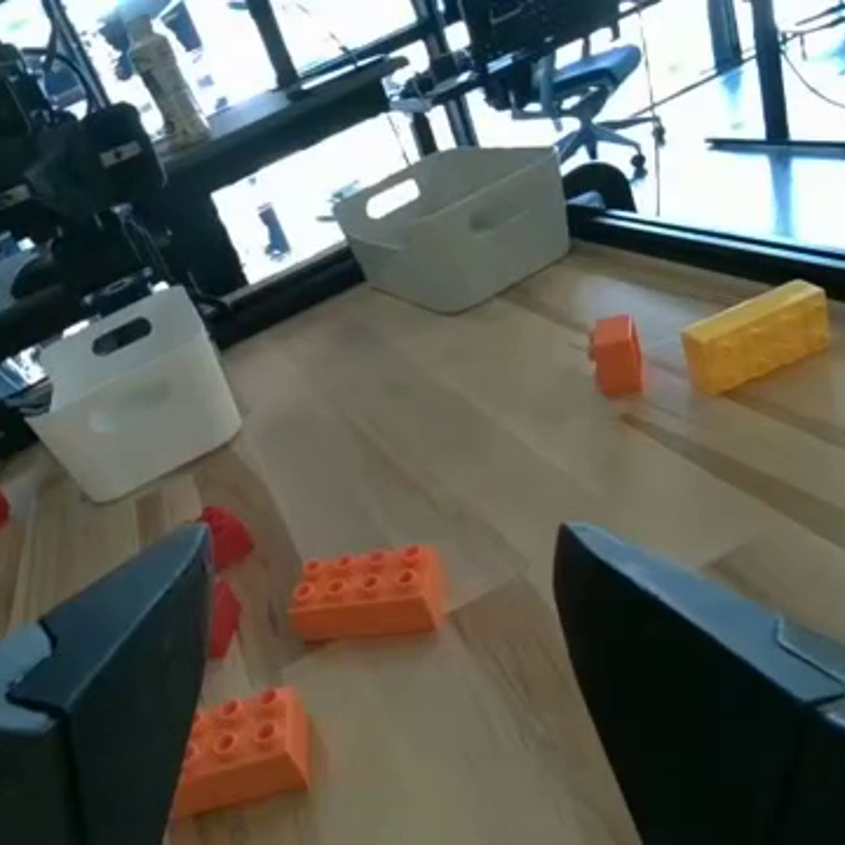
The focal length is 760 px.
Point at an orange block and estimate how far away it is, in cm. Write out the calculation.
Pixel: (245, 764)
Edges: (223, 704), (248, 802)
Apparent span = sqrt((248 - 223)^2 + (802 - 704)^2) = 101 px
True span ≈ 3.6 cm
Depth = focal length * true span / apparent span = 760 * 3.6 / 101 = 27.1 cm
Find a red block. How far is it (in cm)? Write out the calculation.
Pixel: (228, 531)
Edges: (220, 508), (236, 562)
Apparent span = sqrt((236 - 220)^2 + (562 - 508)^2) = 56 px
True span ≈ 3.1 cm
Depth = focal length * true span / apparent span = 760 * 3.1 / 56 = 42.1 cm
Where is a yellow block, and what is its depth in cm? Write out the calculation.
Pixel: (766, 332)
Edges: (743, 304), (771, 369)
Apparent span = sqrt((771 - 743)^2 + (369 - 304)^2) = 71 px
True span ≈ 3.5 cm
Depth = focal length * true span / apparent span = 760 * 3.5 / 71 = 37.5 cm
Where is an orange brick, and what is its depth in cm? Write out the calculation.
Pixel: (616, 353)
Edges: (607, 317), (624, 392)
Apparent span = sqrt((624 - 607)^2 + (392 - 317)^2) = 77 px
True span ≈ 4.3 cm
Depth = focal length * true span / apparent span = 760 * 4.3 / 77 = 42.4 cm
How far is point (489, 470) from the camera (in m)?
0.400
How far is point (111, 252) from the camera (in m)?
0.663
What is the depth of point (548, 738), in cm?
25.3
